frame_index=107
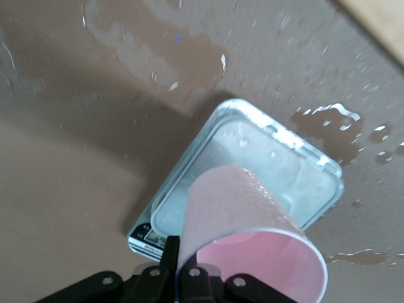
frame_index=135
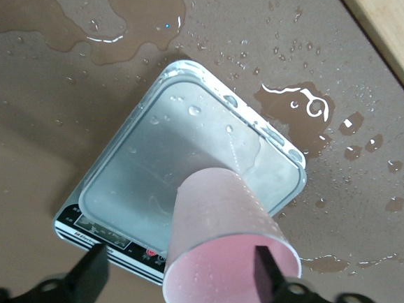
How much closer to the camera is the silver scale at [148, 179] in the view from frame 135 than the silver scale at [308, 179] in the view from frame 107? 3.4 centimetres
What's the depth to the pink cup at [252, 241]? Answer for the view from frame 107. 19.5 centimetres
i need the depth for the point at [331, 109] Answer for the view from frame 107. 25.6 centimetres
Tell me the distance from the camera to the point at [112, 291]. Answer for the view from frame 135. 31.5 centimetres
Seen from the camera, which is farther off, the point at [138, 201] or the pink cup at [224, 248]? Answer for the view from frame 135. the point at [138, 201]
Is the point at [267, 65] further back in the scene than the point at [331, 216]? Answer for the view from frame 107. nope
